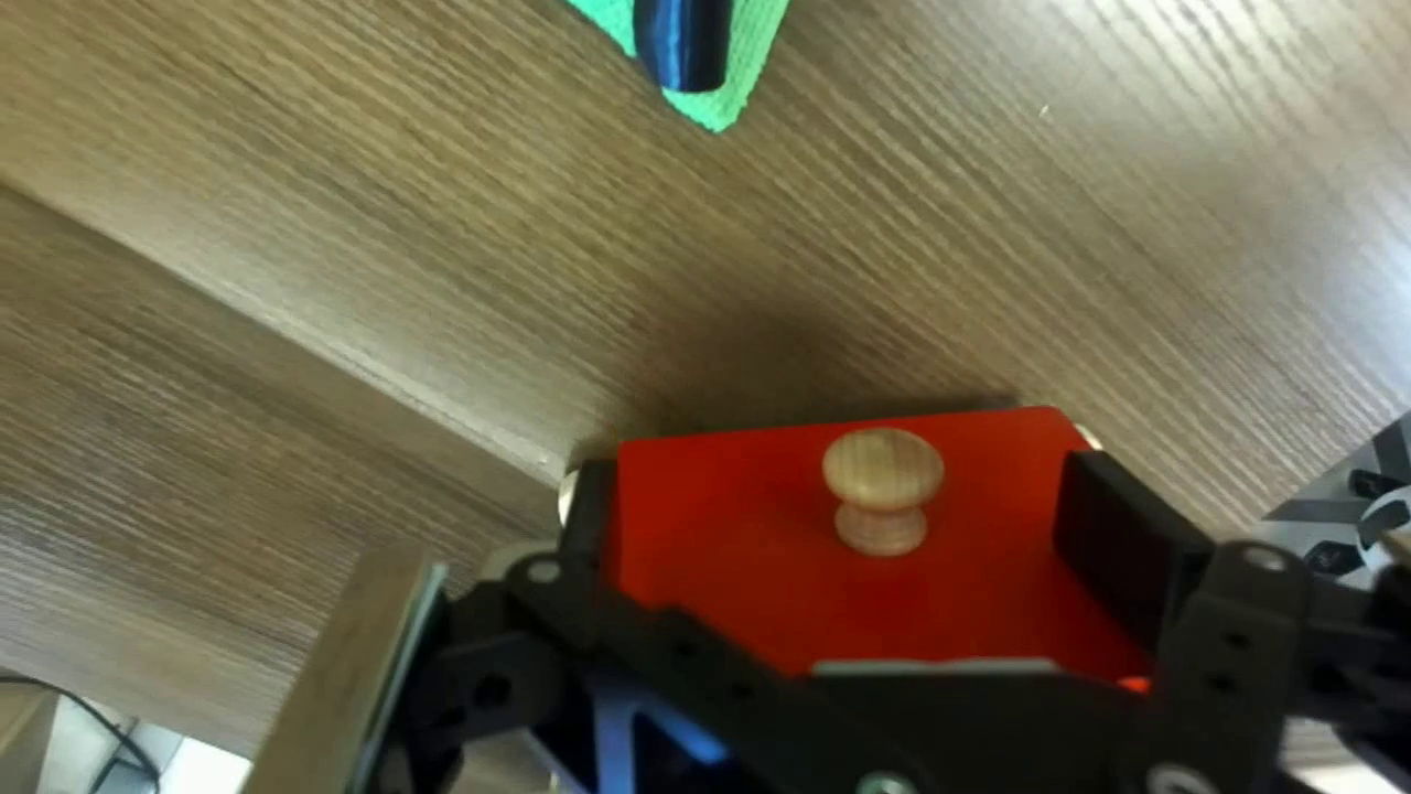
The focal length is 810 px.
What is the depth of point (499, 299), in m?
0.210
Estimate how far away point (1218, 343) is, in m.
0.222
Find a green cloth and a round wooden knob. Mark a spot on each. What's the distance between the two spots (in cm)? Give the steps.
Green cloth: at (712, 108), depth ≈ 18.2 cm
Round wooden knob: at (884, 470), depth ≈ 16.6 cm
Difference in the image plane ≈ 8.8 cm
Depth difference = 18.2 - 16.6 = 1.6 cm
Distance = sqrt(difference in the image plane^2 + depth difference^2) = sqrt(8.8^2 + 1.6^2) = 8.9 cm
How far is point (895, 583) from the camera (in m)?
0.157
